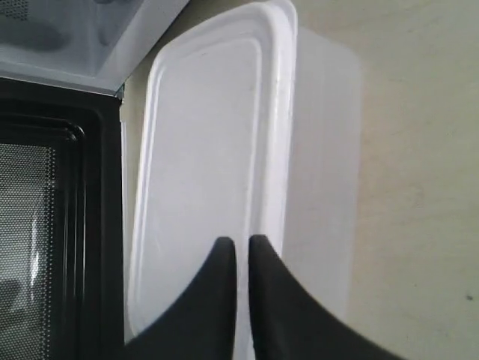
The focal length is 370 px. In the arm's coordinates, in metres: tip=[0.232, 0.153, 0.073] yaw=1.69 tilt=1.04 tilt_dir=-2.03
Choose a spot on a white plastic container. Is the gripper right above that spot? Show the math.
White plastic container: pixel (220, 174)
Spot straight below the gripper: (391, 251)
Error right in the image ≈ -0.045 m
Error up in the image ≈ 0.034 m
Image right, in the arm's axes = (cos(yaw), sin(yaw)) = (cos(1.69), sin(1.69)) = (-0.119, 0.993)
Image up, in the arm's axes = (-sin(yaw), cos(yaw)) = (-0.993, -0.119)
Move = error right × image right + error up × image up = -0.045 × (-0.119, 0.993) + 0.034 × (-0.993, -0.119) = (-0.028, -0.049) m
Target = tip + move = (0.232, 0.153) + (-0.028, -0.049) = (0.204, 0.104) m
Length of the move = √((-0.028)² + (-0.049)²) = 0.056 m
Lined up (within 0.02 m)? 0.056 ≥ 0.02, so no
